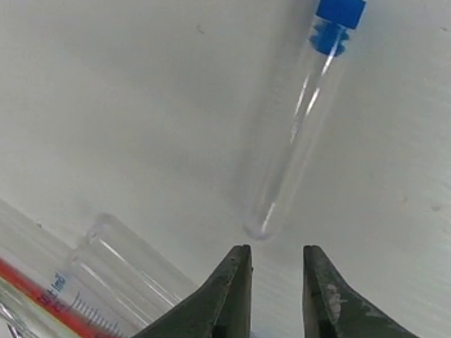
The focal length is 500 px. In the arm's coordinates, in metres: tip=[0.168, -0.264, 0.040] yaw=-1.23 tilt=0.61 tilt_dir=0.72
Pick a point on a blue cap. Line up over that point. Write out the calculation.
Blue cap: at (339, 7)
Spot straight below the gripper: (295, 220)
Offset right in the image ≈ 0.015 m
Offset up in the image ≈ 0.070 m
Image right, in the arm's axes = (cos(yaw), sin(yaw)) = (cos(-1.23), sin(-1.23)) = (0.334, -0.942)
Image up, in the arm's axes = (-sin(yaw), cos(yaw)) = (0.942, 0.334)
Move = offset right · image right + offset up · image up = 0.015 · (0.334, -0.942) + 0.070 · (0.942, 0.334) = (0.071, 0.009) m
Goal = tip + move = (0.168, -0.264) + (0.071, 0.009) = (0.239, -0.255) m
Distance to move = √(0.071² + 0.009²) = 0.072 m
Lined up before the move (within 0.02 m)? 0.072 ≥ 0.02, so no
